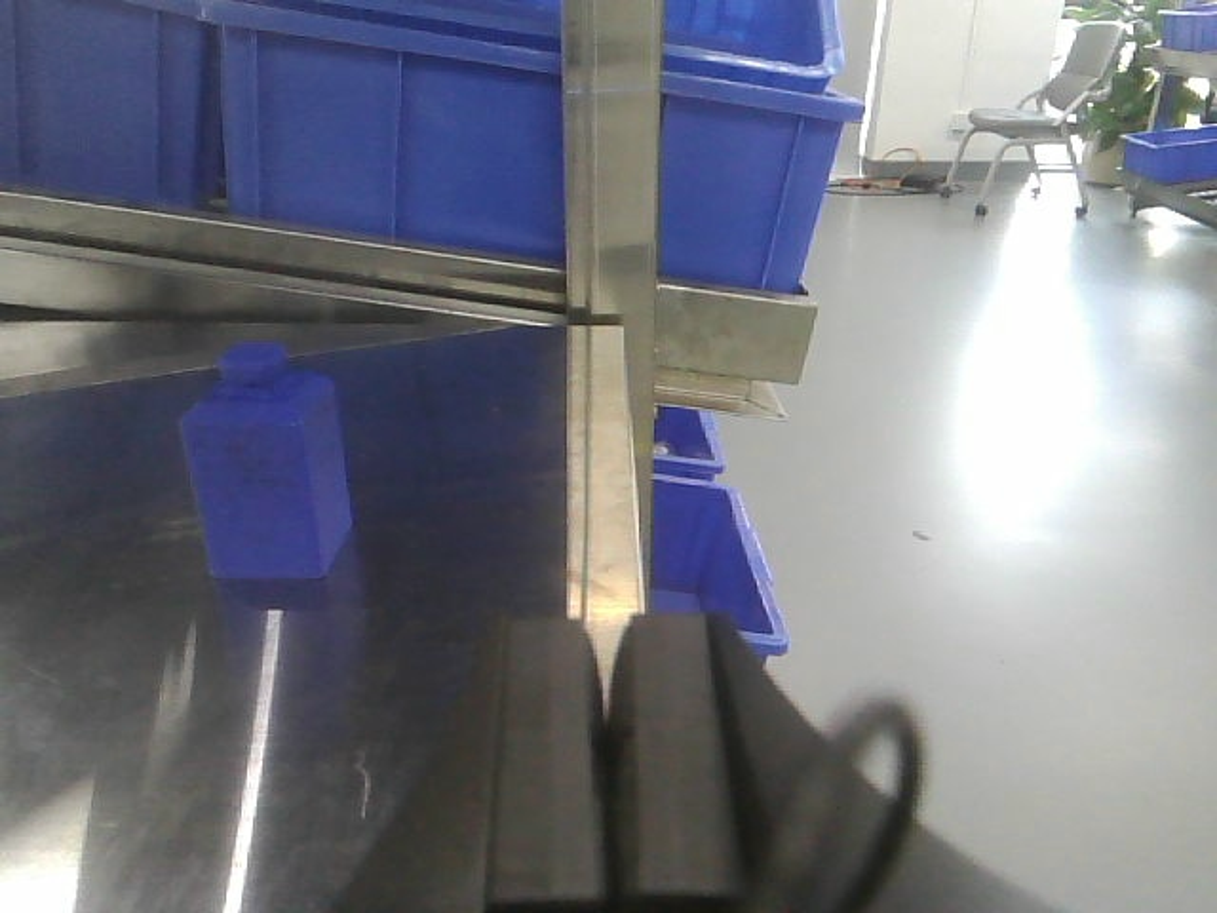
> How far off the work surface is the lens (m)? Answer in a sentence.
It's 0.206m up.
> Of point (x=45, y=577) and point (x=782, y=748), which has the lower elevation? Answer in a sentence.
It's point (x=45, y=577).
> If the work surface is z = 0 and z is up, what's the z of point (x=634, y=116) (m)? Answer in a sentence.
Its height is 0.138m.
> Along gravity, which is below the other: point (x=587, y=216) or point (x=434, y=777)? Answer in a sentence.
Point (x=587, y=216) is lower.
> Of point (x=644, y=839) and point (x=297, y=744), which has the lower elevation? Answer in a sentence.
It's point (x=297, y=744).
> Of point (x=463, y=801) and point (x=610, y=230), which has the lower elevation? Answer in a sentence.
Point (x=610, y=230) is lower.
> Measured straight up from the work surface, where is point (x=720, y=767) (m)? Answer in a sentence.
It's 0.140m up.
